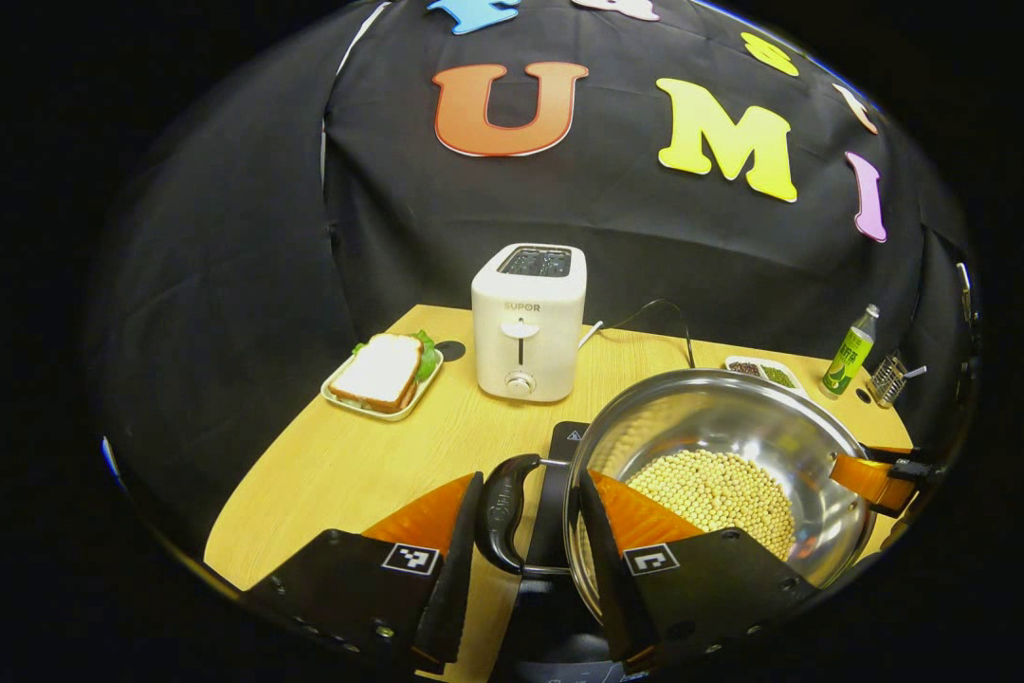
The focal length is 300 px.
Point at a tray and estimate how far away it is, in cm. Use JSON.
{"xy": [423, 385], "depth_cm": 33.9}
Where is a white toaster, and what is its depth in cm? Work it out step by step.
Position in the image: (528, 286)
Endpoints: (473, 315), (580, 326)
Size in pixels = sqrt((580 - 473)**2 + (326 - 315)**2) = 108 px
True size ~ 10.6 cm
Distance from the camera = focal length * true size / size in pixels = 300 * 10.6 / 108 = 29.4 cm
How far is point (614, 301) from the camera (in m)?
0.573
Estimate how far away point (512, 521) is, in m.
0.106
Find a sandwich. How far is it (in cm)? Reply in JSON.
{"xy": [393, 363], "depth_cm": 32.6}
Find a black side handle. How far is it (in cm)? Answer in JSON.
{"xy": [499, 515], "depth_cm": 10.6}
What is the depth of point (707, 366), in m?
0.431
